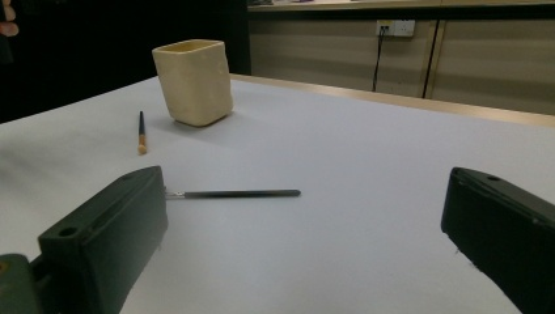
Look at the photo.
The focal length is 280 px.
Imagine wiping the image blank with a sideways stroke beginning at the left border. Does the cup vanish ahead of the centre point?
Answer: yes
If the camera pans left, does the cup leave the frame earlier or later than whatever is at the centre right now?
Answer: later
